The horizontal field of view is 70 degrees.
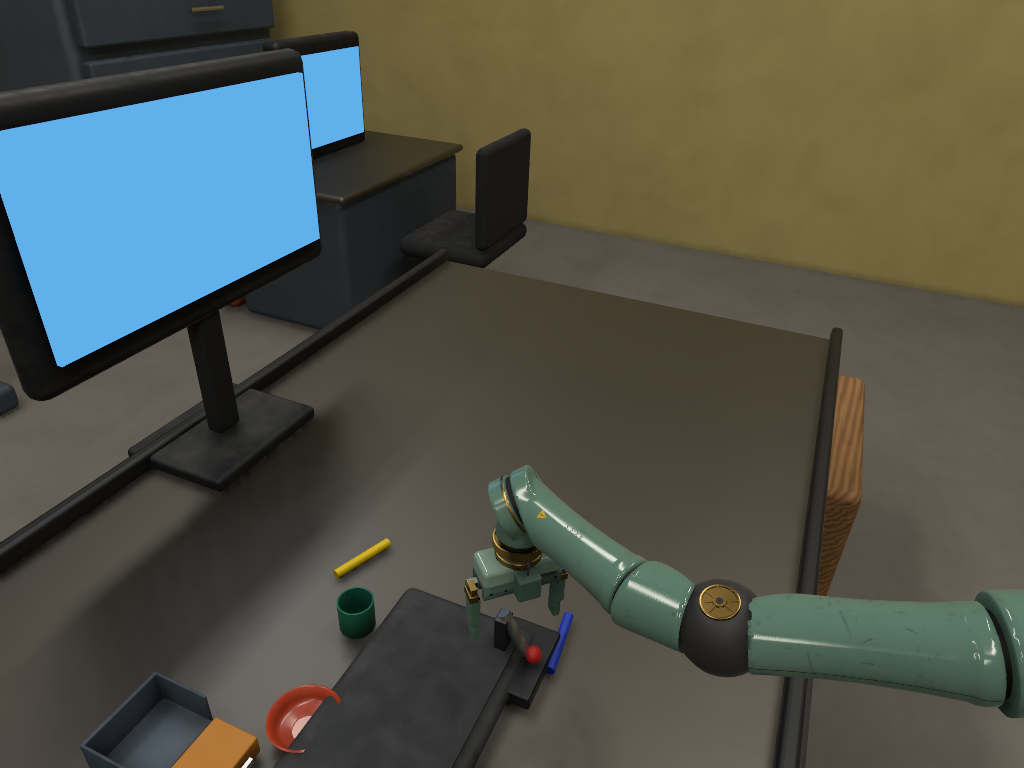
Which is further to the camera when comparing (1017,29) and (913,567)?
(1017,29)

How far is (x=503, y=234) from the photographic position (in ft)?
12.242

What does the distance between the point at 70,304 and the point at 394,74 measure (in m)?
4.852

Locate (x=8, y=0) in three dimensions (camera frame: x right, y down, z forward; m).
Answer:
(-2.785, -2.121, 4.024)

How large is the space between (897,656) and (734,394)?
3.880 feet

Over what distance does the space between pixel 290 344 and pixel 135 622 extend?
2699 millimetres

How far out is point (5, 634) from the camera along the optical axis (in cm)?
110.3

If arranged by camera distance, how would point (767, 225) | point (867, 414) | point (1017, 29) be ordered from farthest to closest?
point (767, 225) → point (1017, 29) → point (867, 414)

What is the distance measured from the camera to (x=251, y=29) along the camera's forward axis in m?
5.092

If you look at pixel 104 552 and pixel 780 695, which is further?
pixel 104 552

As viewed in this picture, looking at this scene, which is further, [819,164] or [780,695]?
[819,164]

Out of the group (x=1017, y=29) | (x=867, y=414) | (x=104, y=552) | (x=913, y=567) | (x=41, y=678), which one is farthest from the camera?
(x=1017, y=29)

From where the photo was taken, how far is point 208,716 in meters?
0.986

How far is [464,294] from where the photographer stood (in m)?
2.224

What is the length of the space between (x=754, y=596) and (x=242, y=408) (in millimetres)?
1221

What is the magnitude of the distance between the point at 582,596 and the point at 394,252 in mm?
3030

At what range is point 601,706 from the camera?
1.036m

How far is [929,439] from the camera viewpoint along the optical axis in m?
3.191

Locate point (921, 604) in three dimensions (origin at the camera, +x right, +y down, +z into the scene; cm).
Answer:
(37.2, 20.0, 66.0)

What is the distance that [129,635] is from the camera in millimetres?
1110

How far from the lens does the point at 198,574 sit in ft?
4.003

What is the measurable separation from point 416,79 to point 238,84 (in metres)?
4.416

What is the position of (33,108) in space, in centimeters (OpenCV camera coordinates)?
(-64.9, -37.4, 98.7)
